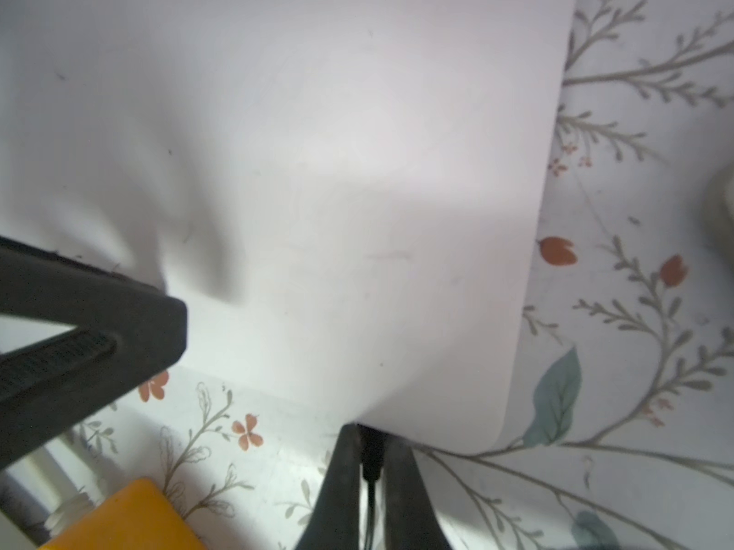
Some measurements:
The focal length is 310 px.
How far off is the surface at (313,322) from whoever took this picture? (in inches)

3.8 inches

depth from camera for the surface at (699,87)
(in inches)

3.0 inches

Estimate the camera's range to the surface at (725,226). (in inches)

2.7 inches

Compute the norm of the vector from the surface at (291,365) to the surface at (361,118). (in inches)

2.9 inches

